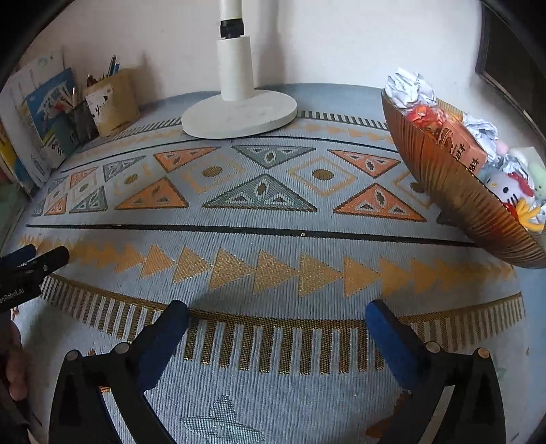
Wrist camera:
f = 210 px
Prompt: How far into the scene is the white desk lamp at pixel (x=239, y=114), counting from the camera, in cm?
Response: 21.5

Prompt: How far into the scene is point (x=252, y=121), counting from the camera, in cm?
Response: 20.5

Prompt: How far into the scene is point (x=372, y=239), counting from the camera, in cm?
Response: 13.6

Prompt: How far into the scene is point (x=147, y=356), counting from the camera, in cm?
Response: 6.2

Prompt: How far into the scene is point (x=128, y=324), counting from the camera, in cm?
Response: 10.2

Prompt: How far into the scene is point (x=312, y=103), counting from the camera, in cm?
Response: 26.6

